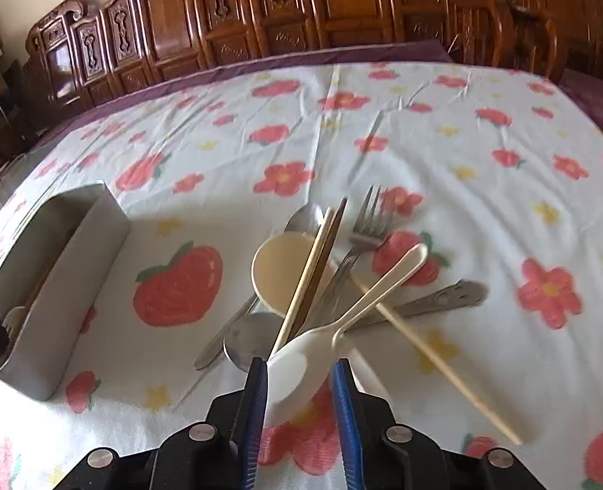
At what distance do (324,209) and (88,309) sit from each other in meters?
0.218

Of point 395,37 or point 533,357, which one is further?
point 395,37

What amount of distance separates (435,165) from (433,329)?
17.0cm

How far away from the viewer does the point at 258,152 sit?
354 millimetres

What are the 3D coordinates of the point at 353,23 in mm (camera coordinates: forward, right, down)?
(970, 177, -771)

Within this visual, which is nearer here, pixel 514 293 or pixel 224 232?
pixel 514 293

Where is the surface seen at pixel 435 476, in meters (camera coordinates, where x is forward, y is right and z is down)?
(0.057, 0.030, 0.050)

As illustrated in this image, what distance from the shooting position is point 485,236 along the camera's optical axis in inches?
8.74

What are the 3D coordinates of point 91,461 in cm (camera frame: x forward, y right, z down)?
(5.6, -5.1, 5.0)

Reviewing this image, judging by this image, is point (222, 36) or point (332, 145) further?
point (222, 36)

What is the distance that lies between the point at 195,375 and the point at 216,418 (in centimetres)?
11.8

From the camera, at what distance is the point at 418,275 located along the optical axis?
210mm

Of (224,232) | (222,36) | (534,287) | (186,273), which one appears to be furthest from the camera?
(222,36)

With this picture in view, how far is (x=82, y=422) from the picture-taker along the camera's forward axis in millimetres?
174

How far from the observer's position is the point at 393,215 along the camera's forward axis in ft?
0.828

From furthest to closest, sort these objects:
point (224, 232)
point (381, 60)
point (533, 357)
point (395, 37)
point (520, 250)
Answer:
point (395, 37) → point (381, 60) → point (224, 232) → point (520, 250) → point (533, 357)

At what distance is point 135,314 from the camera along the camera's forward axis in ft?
0.761

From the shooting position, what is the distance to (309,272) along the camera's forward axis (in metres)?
0.193

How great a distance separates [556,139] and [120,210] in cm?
48.7

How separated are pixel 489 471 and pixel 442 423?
0.099 meters

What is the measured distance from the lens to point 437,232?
23.3 cm

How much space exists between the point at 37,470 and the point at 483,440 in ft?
0.984

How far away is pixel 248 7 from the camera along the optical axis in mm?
997
